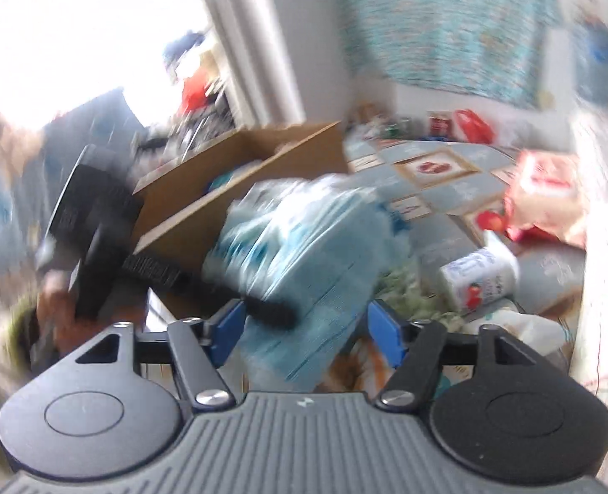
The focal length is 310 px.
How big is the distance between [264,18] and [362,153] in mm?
1406

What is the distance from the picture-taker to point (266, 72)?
1.751 metres

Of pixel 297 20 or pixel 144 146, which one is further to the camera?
pixel 144 146

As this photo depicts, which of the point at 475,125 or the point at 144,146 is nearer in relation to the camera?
the point at 475,125

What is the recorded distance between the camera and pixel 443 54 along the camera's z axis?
60.20 inches

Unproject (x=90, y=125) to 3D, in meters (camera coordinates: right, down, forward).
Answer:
(-1.770, -0.977, 2.014)

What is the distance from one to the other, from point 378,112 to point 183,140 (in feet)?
4.975

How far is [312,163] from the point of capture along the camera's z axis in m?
0.486

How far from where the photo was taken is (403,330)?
0.092 metres

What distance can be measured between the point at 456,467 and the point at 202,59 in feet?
10.996

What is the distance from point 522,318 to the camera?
0.732 ft

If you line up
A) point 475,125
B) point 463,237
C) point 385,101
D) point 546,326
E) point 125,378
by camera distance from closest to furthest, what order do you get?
1. point 125,378
2. point 546,326
3. point 463,237
4. point 475,125
5. point 385,101

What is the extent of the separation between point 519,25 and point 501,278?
1717mm

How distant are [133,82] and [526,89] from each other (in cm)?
310.6

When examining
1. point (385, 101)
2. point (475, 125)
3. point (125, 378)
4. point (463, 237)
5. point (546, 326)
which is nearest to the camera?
point (125, 378)

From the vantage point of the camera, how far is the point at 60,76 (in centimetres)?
179.6

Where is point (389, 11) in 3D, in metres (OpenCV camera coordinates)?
(0.553, -1.496, 1.546)

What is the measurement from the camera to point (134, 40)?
2.196 metres

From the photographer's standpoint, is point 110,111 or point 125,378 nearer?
point 125,378

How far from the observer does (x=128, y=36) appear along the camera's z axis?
2134 millimetres

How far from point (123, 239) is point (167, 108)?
9.994 ft

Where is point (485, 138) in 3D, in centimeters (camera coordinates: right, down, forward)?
(106.3, -62.4, 154.6)

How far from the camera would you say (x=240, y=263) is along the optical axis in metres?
0.321
